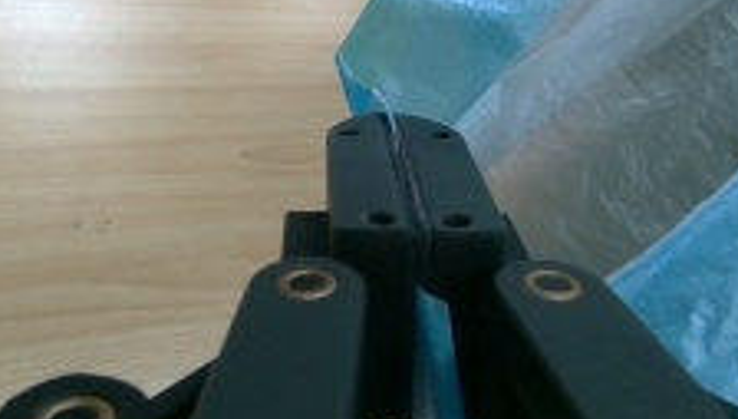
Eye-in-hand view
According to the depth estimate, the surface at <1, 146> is 0.271 meters from the camera.
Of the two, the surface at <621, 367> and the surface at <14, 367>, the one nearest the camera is the surface at <621, 367>.
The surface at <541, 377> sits 0.064 meters from the camera.
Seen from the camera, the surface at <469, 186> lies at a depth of 0.099 meters.
